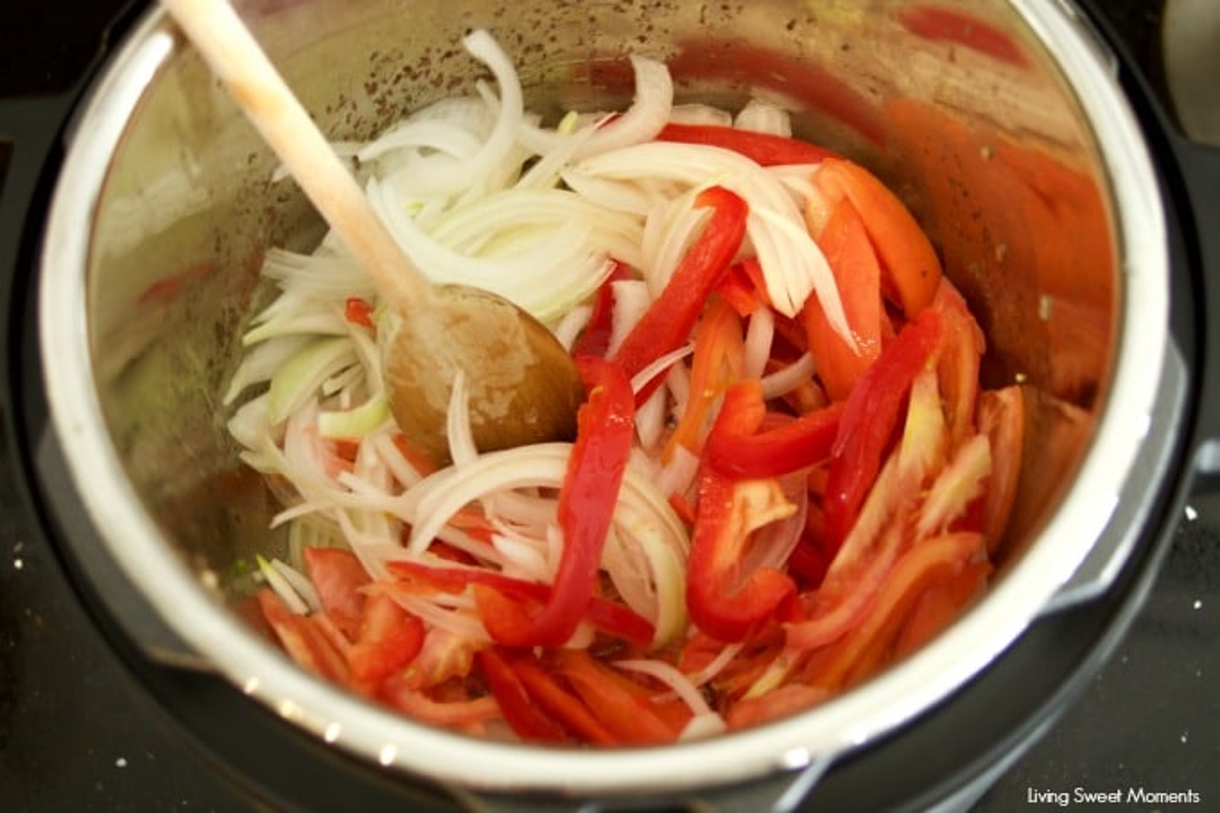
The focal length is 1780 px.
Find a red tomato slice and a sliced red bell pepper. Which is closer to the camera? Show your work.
Red tomato slice: at (888, 232), depth: about 44.5 cm
Sliced red bell pepper: at (580, 507), depth: about 40.1 cm
Comparison: 40.1 < 44.5
Closer: sliced red bell pepper
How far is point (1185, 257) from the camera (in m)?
0.37
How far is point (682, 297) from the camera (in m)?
0.43
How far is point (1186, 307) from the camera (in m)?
0.37
